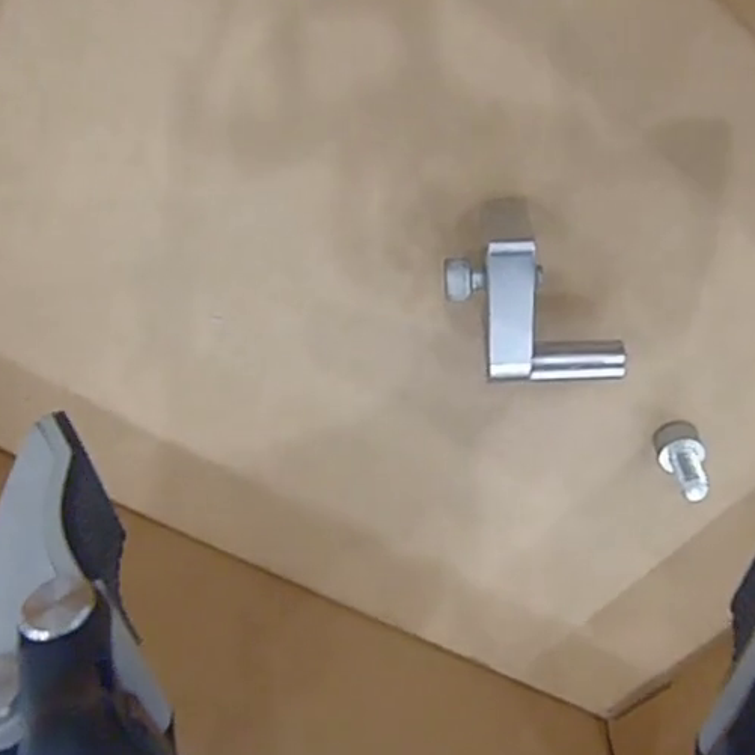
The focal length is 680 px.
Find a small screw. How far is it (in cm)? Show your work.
Position in the image: (677, 446)
Endpoints: (666, 423), (703, 497)
Size in the image = √((703 − 666)² + (497 − 423)²) = 83 px
True size ≈ 2.3 cm
Depth = focal length × true size ÷ size in the image = 680 × 2.3 ÷ 83 = 18.8 cm
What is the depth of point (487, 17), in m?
0.145
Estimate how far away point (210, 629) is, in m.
0.199
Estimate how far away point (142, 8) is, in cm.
14.3
